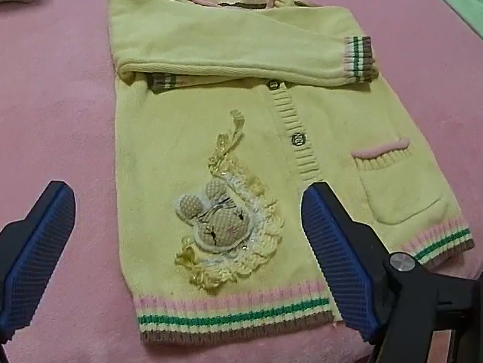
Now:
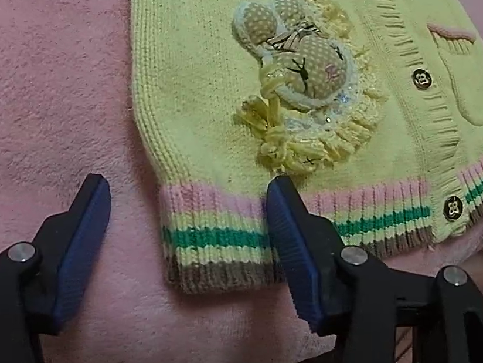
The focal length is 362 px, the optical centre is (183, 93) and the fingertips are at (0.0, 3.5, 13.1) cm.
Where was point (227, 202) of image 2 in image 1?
[166, 303]
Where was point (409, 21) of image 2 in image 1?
[332, 156]
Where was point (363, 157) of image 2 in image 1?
[263, 274]
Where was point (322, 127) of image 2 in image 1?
[232, 260]
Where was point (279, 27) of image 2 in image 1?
[205, 205]
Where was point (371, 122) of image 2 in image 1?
[266, 253]
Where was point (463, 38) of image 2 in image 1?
[389, 151]
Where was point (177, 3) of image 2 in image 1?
[142, 203]
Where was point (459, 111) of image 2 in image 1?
[375, 218]
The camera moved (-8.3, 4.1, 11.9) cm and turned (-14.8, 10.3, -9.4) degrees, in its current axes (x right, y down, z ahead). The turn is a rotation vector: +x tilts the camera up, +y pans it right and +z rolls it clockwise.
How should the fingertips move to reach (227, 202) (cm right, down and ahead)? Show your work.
Match in image 1: (166, 303)
Lens distortion: too large to triangulate
Depth by eye ~ 10.6 cm
Right of the camera = (x - centre x) * depth / focal length = (227 - 183) * 10.6 / 362 = 1.3 cm
Down from the camera = (y - centre y) * depth / focal length = (202 - 93) * 10.6 / 362 = 3.2 cm
From the fingertips = (right, down, depth) - fingertips = (1.3, 3.2, 10.6) - (0.0, 3.5, 13.1) = (1.3, -0.3, -2.5) cm
Between the fingers? yes
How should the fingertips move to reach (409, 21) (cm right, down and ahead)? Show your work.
Match in image 1: (332, 156)
Lens distortion: too large to triangulate
Depth by eye ~ 20.1 cm
Right of the camera ~ 14.9 cm
Down from the camera ~ -4.8 cm
From the fingertips = (right, down, depth) - fingertips = (14.9, -4.8, 20.1) - (0.0, 3.5, 13.1) = (14.9, -8.3, 7.0) cm
Between the fingers? no
